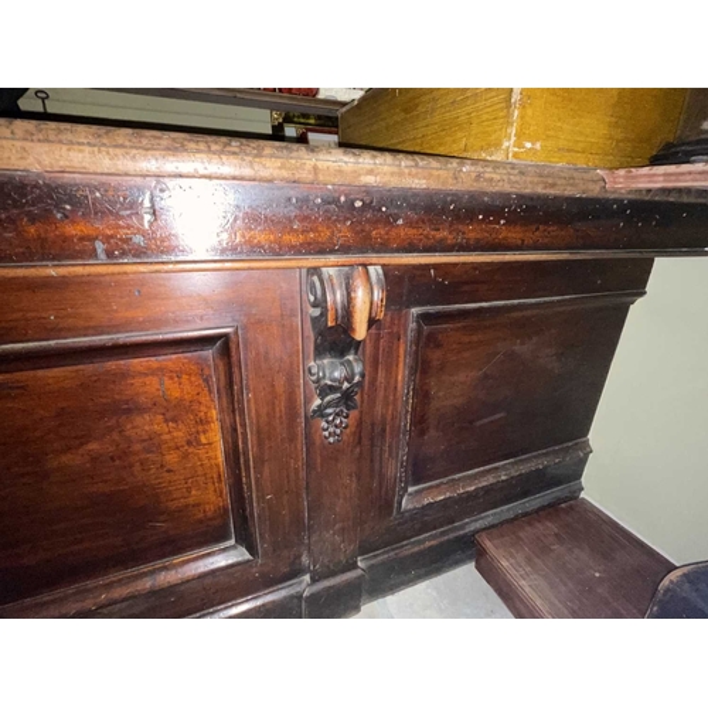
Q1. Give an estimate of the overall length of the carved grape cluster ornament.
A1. around 288 mm

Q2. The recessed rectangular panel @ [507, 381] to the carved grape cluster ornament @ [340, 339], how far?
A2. around 447 mm

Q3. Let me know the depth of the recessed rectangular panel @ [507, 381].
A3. around 948 mm

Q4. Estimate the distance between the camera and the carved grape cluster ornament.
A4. around 709 mm

